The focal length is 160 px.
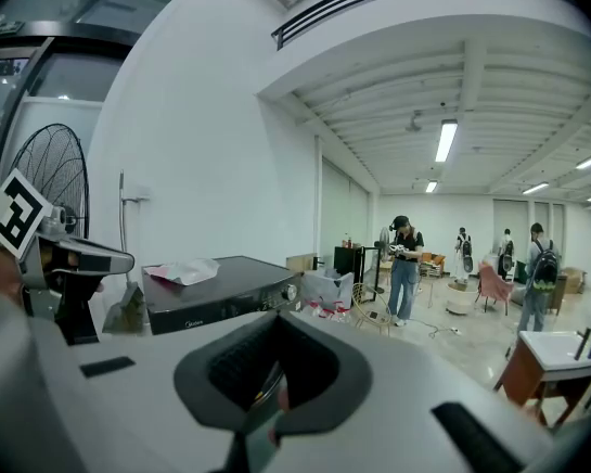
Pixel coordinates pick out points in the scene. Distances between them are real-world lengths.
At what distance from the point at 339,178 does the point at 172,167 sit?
3179mm

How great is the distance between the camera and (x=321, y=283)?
5.894 feet

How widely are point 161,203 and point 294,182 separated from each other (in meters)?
1.433

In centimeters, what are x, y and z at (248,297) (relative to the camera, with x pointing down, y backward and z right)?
(20.1, -50.0, -14.8)

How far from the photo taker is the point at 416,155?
9.389 feet

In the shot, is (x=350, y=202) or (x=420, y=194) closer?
(x=350, y=202)

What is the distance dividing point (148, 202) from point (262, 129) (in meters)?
1.255

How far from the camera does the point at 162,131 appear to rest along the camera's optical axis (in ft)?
2.471

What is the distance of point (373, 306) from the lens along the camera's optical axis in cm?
272.0

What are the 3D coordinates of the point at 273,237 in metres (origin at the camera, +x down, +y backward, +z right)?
(0.007, -1.687, -0.224)

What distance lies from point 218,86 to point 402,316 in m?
3.507

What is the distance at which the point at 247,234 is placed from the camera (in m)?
1.416

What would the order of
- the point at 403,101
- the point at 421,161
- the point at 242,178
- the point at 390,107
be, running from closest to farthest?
the point at 242,178 < the point at 403,101 < the point at 390,107 < the point at 421,161

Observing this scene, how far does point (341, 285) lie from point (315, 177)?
4.927ft

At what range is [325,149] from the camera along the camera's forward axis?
8.539ft

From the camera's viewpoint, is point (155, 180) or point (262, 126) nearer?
point (155, 180)

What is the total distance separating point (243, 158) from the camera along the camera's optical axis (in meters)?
1.304

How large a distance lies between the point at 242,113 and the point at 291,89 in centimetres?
55.1

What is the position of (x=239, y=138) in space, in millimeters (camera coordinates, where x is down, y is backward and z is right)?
(-862, -1241, -480)

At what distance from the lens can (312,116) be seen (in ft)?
6.409

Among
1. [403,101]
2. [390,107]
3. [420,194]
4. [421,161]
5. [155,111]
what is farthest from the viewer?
[420,194]

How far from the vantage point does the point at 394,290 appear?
89.12 inches
